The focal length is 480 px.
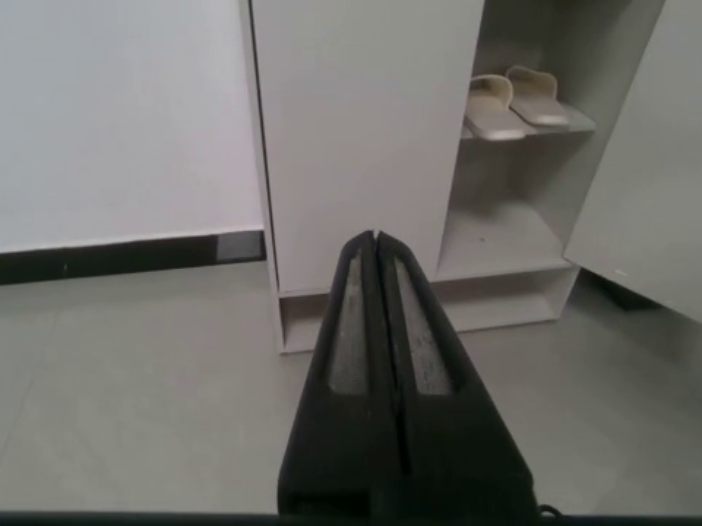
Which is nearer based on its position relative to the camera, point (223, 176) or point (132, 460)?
point (132, 460)

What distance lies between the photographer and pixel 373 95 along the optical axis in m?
0.56

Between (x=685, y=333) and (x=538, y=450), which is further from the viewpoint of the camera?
(x=685, y=333)

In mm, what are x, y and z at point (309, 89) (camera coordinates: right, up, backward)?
(-47, 192, -532)

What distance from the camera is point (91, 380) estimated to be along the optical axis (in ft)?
2.53

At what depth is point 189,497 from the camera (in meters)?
0.66

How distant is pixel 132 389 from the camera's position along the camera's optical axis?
76.4cm

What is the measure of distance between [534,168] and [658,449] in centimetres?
50.7

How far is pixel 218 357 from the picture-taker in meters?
0.82

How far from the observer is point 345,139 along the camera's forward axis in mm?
582

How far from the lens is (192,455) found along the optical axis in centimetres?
70.1

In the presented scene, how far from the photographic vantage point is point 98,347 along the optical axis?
82.0 cm

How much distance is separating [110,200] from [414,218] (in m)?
0.56

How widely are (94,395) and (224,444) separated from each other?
23.3 cm

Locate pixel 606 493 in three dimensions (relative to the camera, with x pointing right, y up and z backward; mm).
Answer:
(365, -330, -689)

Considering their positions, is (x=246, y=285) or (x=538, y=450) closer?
(x=538, y=450)

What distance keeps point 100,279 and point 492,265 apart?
738 millimetres

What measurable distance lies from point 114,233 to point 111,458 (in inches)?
16.31

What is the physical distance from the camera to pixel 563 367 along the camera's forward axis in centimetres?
84.0

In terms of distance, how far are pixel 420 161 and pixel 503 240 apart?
0.30m

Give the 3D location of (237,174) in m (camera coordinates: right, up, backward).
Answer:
(-0.209, 0.163, -0.878)
